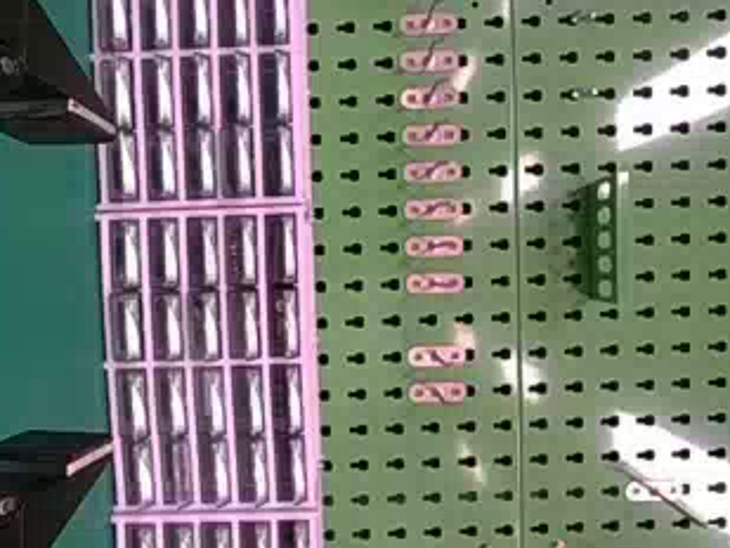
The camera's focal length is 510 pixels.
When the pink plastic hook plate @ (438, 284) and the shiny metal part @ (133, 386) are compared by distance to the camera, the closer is the shiny metal part.
